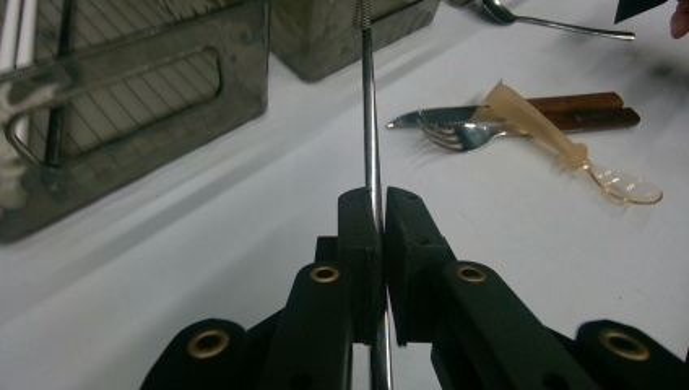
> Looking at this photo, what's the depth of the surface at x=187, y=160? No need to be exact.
20 cm
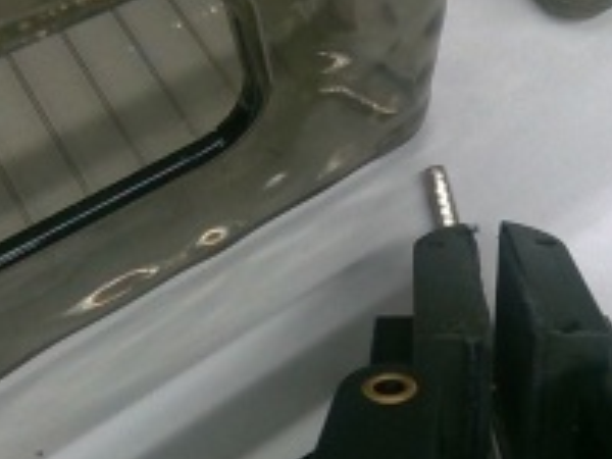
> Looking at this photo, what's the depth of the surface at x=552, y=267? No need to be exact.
8 cm
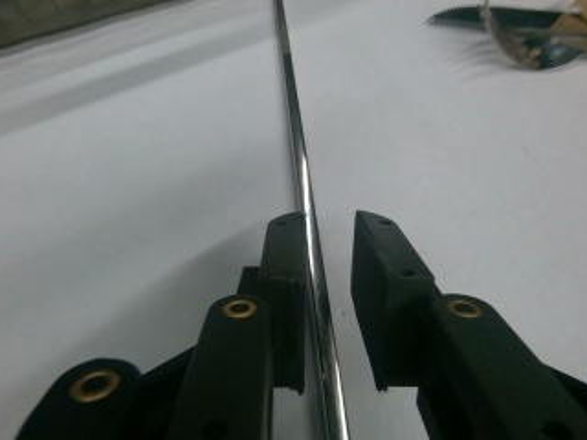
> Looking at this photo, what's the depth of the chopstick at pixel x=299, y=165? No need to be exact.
14 cm
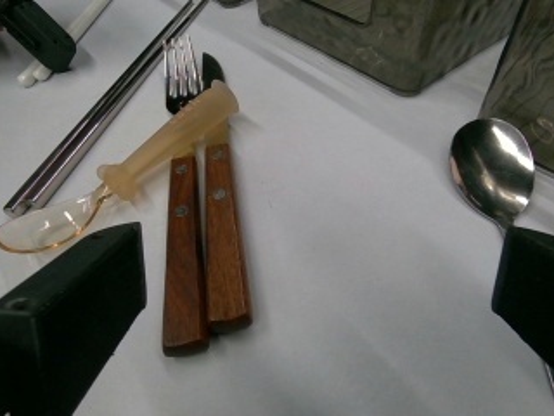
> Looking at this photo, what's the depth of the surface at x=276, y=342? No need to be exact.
14 cm
